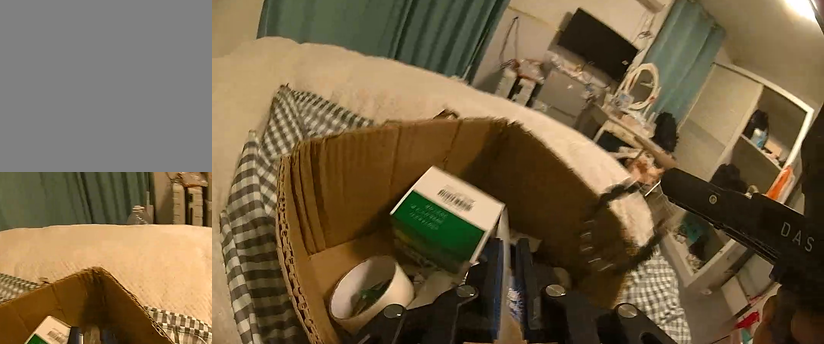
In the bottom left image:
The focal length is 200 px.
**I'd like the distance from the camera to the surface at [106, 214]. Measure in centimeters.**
241.6cm.

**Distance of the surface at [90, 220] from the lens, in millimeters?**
2499mm.

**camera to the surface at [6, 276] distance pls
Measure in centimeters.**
53.4cm.

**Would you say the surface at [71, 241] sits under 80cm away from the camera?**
Yes.

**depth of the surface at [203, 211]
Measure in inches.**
65.5in.

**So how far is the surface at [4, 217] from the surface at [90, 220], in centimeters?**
133.1cm.

